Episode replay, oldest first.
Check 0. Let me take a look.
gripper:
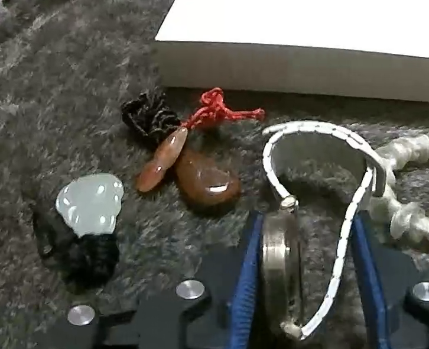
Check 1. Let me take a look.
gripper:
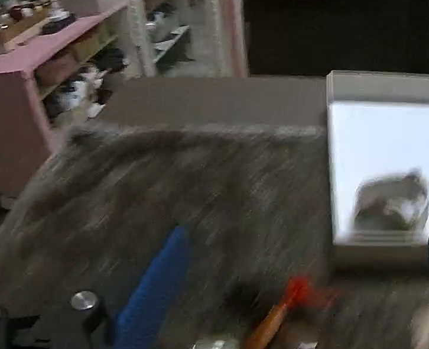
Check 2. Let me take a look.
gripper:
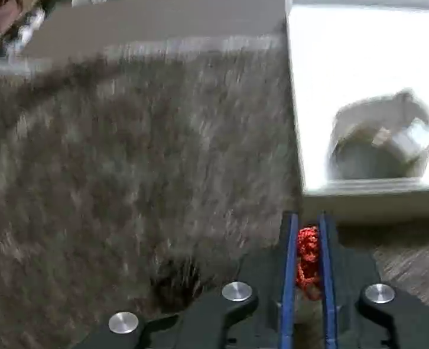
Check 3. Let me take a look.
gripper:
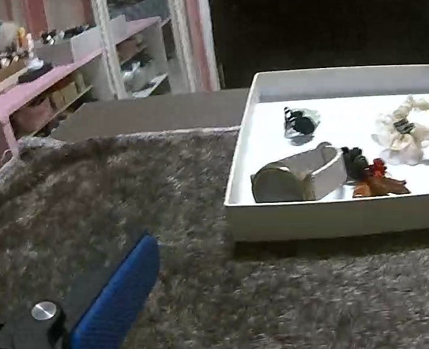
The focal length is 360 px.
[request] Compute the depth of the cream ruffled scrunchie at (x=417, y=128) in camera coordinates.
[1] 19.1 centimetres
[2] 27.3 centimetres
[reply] [2] 27.3 centimetres
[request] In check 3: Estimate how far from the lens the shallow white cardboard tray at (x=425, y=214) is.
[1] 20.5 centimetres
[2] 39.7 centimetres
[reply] [1] 20.5 centimetres
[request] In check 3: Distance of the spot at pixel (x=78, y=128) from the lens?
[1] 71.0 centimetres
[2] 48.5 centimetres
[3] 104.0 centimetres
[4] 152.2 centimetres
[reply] [2] 48.5 centimetres
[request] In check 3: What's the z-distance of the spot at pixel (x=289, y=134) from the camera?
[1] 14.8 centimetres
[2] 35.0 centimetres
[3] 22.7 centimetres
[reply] [2] 35.0 centimetres
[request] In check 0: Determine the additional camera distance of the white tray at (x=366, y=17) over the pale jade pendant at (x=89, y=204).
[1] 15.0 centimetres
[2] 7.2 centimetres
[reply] [2] 7.2 centimetres
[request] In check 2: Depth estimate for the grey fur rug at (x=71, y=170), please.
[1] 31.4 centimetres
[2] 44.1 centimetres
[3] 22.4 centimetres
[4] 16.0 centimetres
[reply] [3] 22.4 centimetres
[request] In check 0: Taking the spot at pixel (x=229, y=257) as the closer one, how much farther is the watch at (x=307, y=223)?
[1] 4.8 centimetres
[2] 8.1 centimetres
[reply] [1] 4.8 centimetres
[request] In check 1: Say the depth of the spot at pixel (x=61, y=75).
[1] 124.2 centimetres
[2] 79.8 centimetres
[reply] [1] 124.2 centimetres
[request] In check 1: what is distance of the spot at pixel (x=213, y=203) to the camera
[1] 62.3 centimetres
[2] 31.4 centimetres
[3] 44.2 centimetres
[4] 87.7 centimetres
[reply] [2] 31.4 centimetres
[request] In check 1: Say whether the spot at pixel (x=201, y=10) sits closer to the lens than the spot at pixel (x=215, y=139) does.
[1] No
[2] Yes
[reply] [1] No
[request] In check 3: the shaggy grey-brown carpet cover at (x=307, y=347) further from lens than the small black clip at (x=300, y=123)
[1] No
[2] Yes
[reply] [1] No
